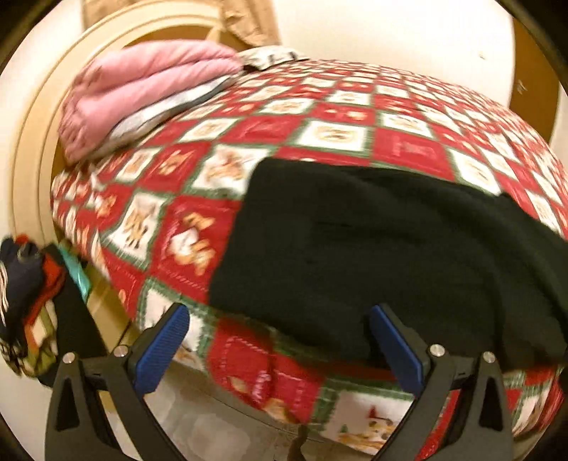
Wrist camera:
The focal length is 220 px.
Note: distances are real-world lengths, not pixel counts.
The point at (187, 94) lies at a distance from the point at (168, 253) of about 47.8 centimetres.
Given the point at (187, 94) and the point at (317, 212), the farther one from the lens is the point at (187, 94).
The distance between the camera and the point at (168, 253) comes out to 18.3 centimetres.
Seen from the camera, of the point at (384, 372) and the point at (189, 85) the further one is the point at (189, 85).
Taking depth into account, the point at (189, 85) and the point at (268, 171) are 49.9 centimetres apart.
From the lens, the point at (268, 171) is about 16.3 centimetres away.
